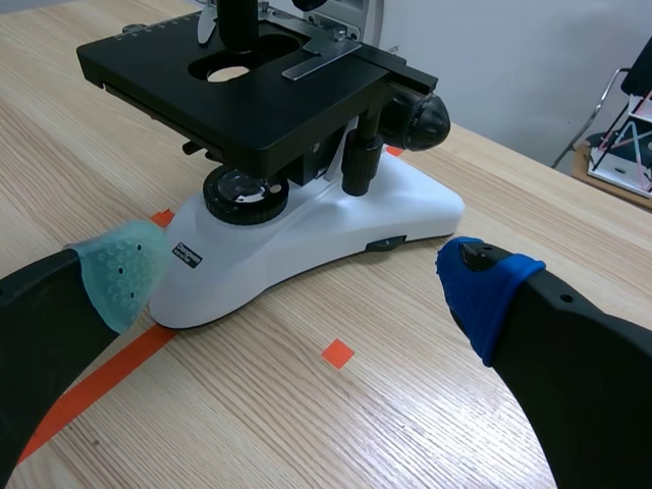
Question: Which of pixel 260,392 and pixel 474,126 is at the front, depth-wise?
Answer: Pixel 260,392.

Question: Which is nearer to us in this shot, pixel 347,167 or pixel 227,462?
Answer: Pixel 227,462.

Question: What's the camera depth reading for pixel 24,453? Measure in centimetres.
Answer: 24.8 centimeters.

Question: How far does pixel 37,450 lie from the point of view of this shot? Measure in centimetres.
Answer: 25.0 centimeters.

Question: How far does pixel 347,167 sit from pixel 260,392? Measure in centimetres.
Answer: 17.9 centimeters.

